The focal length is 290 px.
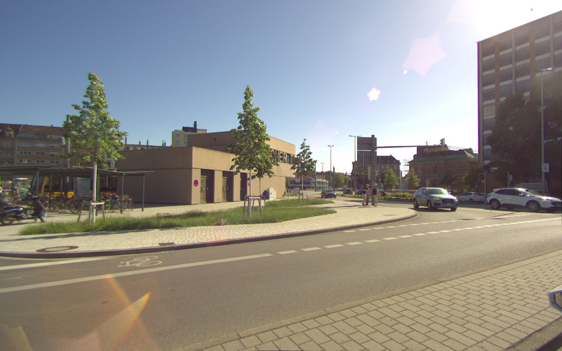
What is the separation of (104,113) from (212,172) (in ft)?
48.4

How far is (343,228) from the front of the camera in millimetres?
10371

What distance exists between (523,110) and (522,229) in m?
43.4

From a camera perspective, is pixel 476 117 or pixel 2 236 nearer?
pixel 2 236

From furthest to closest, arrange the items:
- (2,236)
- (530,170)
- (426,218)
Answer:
(530,170)
(426,218)
(2,236)

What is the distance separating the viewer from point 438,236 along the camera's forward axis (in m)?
8.30

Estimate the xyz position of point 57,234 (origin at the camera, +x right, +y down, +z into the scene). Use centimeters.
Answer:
(-695, 168, 887)

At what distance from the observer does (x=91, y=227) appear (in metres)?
10.3

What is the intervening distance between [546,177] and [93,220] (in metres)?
58.4

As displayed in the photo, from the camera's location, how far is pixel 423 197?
21.4 meters

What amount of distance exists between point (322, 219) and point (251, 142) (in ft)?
15.1

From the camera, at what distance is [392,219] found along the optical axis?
13.0m

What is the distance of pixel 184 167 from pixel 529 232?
2143 cm

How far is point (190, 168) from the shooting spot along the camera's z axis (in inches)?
914

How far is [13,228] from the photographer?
35.5 feet

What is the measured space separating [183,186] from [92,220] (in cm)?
1141

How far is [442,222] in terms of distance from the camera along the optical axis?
1171 cm

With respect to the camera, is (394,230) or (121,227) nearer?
(394,230)

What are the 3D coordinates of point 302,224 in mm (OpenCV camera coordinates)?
(703, 1623, 10289)

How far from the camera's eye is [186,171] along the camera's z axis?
23.3m

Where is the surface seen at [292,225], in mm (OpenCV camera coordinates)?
(317, 1623, 10041)

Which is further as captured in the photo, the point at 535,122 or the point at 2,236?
the point at 535,122

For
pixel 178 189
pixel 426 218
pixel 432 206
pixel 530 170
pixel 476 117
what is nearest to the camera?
pixel 426 218
